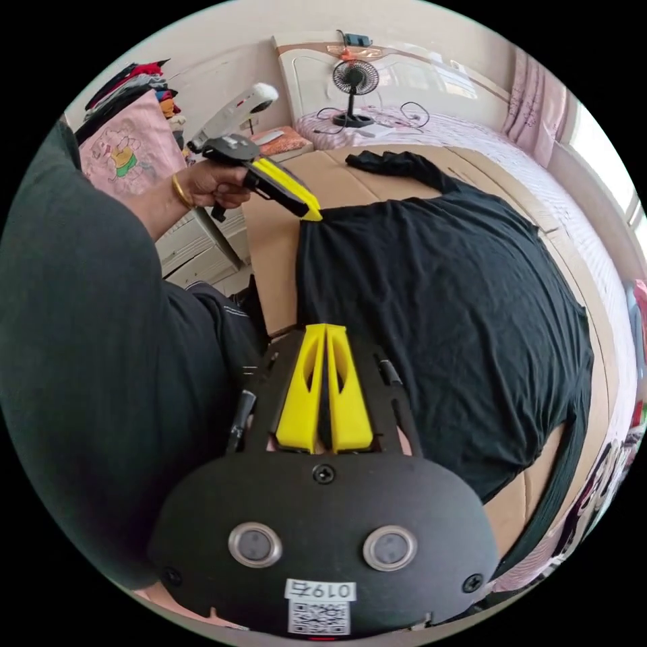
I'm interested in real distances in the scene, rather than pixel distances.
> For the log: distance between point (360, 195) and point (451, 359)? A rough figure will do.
36 centimetres
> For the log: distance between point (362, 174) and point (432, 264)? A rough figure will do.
32 centimetres
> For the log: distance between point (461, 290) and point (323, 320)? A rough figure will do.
20 centimetres
